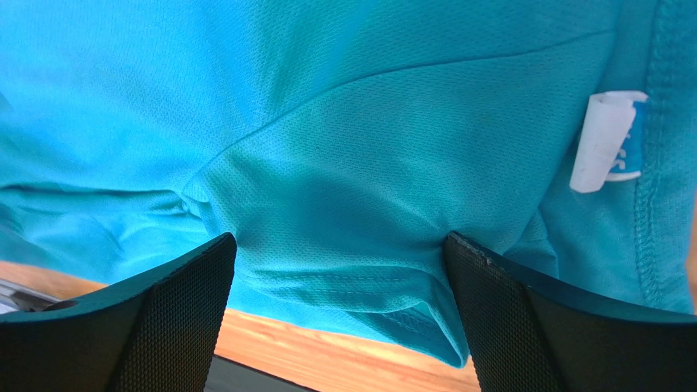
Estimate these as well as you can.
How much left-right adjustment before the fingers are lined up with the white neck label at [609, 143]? I'd say 82 millimetres right.
